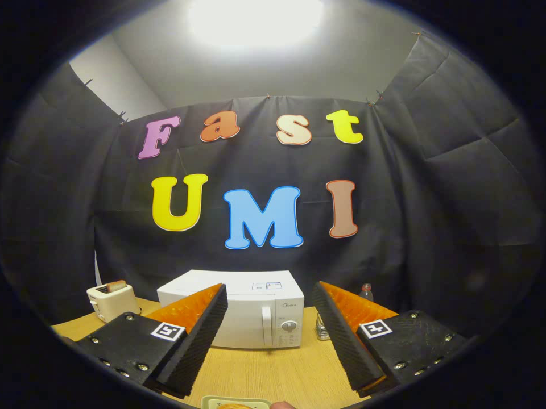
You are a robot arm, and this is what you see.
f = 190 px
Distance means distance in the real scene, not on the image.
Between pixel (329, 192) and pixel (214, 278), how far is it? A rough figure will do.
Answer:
63 cm
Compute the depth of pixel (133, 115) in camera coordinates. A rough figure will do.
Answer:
137 cm
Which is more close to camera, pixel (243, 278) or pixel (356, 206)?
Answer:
pixel (243, 278)
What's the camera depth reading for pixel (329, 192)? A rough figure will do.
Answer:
82 cm
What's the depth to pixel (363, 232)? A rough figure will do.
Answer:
78 cm
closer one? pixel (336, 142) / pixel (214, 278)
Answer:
pixel (214, 278)
